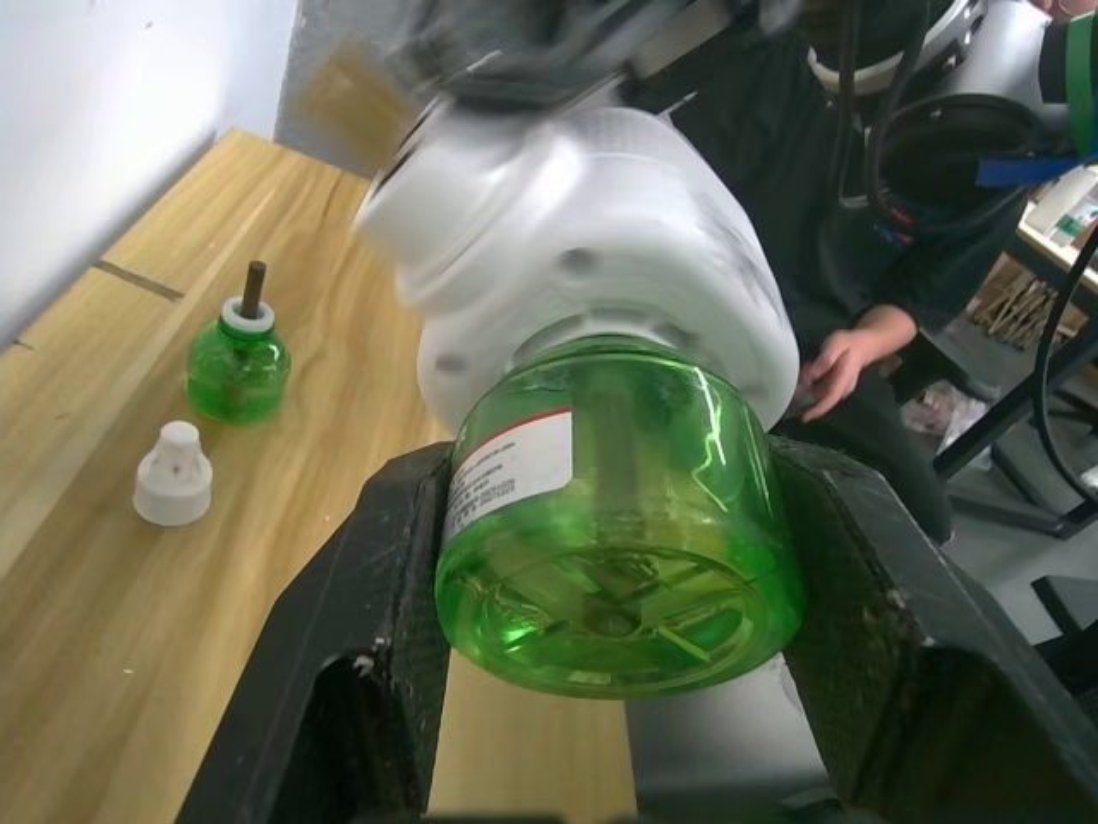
width (the green bottle at pixel <620, 517>):
38 millimetres
the green bottle at pixel <620, 517> distance from lens:
64 millimetres
